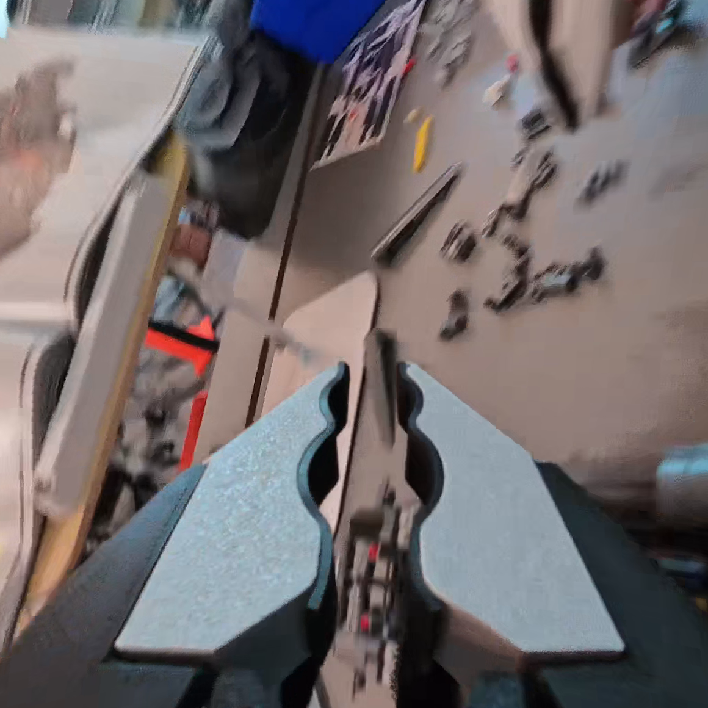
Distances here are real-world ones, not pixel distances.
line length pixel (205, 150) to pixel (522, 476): 64.5 centimetres
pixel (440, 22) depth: 45.4 centimetres
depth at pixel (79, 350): 29.5 centimetres
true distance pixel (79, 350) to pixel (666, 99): 33.0 centimetres
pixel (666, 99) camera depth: 24.1 centimetres
